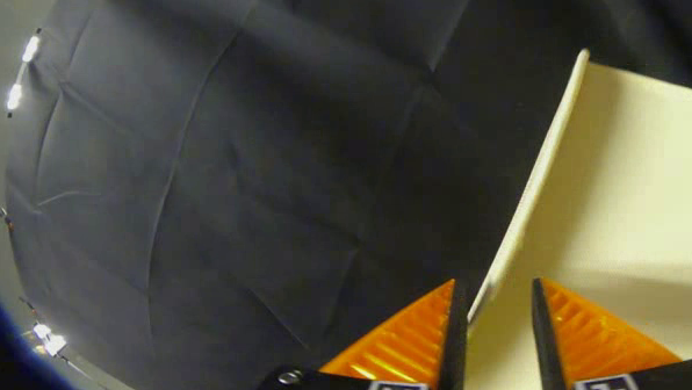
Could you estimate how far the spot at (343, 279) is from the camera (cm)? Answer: 69.3 cm.
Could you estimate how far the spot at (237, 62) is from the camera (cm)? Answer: 64.9 cm.
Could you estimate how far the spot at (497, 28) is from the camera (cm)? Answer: 59.6 cm.
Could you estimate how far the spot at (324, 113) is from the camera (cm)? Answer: 64.6 cm.
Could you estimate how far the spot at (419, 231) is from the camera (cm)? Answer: 66.7 cm.
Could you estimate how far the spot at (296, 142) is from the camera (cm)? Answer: 65.9 cm.
